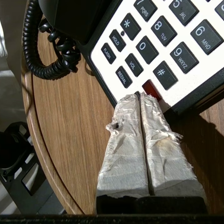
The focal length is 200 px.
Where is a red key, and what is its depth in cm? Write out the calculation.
Location: (151, 89)
Edges: (145, 82), (159, 101)
Size in the image = sqrt((159 - 145)**2 + (101 - 82)**2) = 24 px
True size ~ 1.5 cm
Depth = focal length * true size / size in the image = 200 * 1.5 / 24 = 12.5 cm
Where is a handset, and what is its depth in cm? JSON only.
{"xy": [70, 12], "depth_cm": 13.7}
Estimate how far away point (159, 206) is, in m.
0.07
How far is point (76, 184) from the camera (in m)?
0.24
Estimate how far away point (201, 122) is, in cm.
14.9
